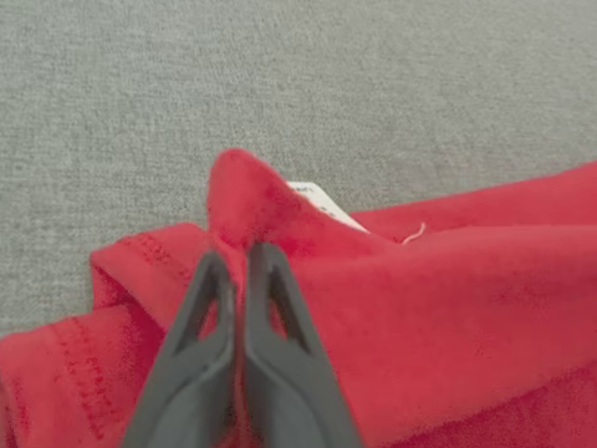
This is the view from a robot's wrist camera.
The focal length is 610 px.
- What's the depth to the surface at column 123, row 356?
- 4.7 inches
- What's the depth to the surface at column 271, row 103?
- 7.6 inches
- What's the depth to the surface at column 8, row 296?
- 5.1 inches
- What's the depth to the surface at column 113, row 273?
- 5.2 inches
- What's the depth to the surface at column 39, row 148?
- 6.1 inches
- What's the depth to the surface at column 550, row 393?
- 6.4 inches
